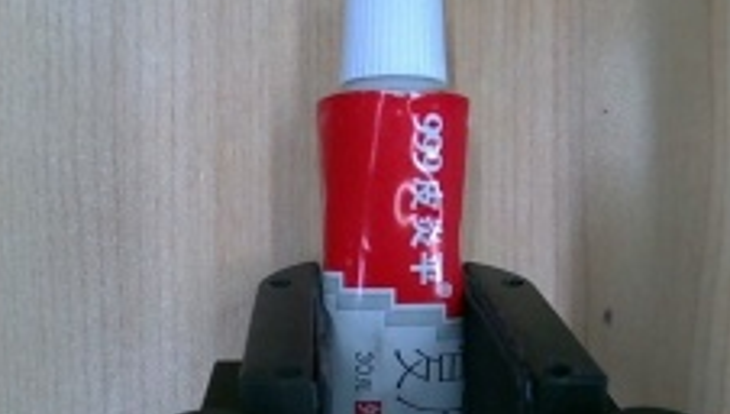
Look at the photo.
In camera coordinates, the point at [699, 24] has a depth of 11.6 cm.
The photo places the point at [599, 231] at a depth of 11.3 cm.
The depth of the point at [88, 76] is 11.0 cm.
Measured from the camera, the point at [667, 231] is 11.4 cm away.
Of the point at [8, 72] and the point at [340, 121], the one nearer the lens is the point at [340, 121].
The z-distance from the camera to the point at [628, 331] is 11.2 cm.
